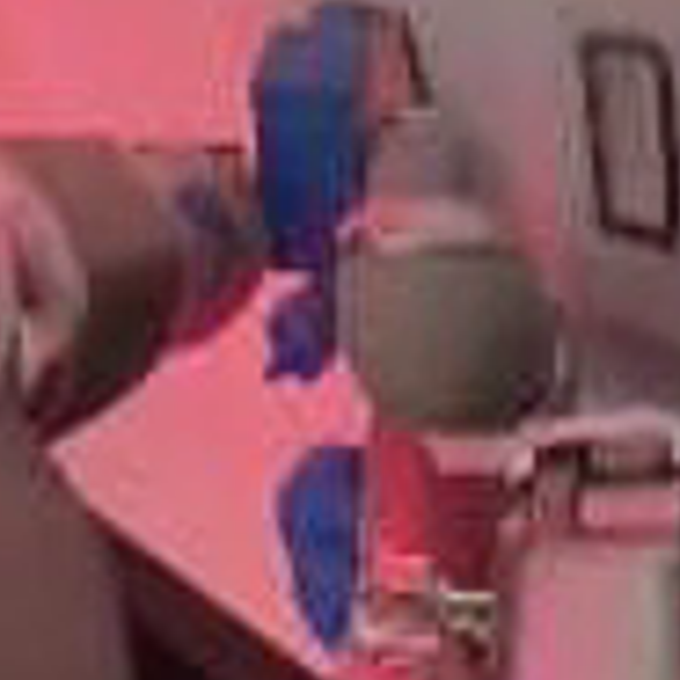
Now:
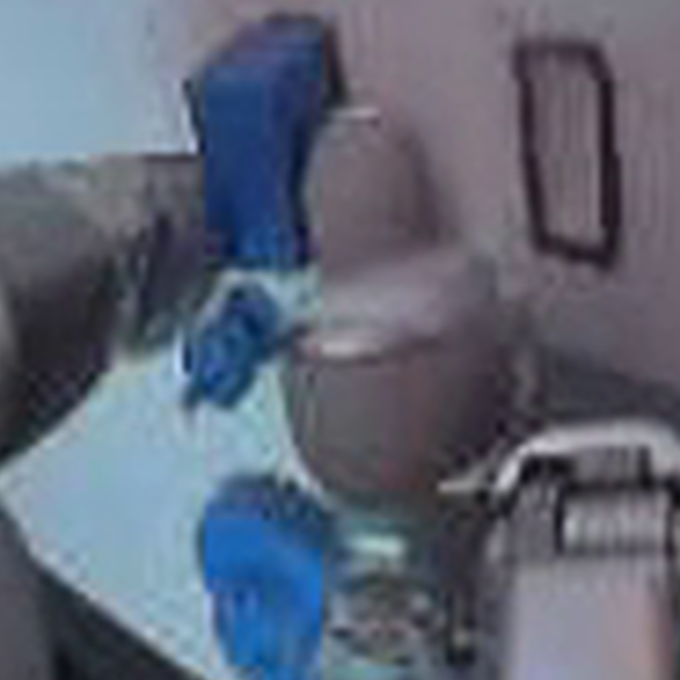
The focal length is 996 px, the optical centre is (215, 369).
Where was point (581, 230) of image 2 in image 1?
[643, 214]
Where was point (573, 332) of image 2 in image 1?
[630, 307]
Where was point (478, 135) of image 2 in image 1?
[544, 122]
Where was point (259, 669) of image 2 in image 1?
[338, 636]
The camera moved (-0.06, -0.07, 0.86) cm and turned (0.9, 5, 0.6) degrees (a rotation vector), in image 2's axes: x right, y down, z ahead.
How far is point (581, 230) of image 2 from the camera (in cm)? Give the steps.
Same point in image 1: (643, 214)
Lens distortion: too large to triangulate
Depth ≈ 11.3 cm
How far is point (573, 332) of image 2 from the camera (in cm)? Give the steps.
Same point in image 1: (630, 307)
Lens distortion: too large to triangulate
Depth ≈ 12.1 cm
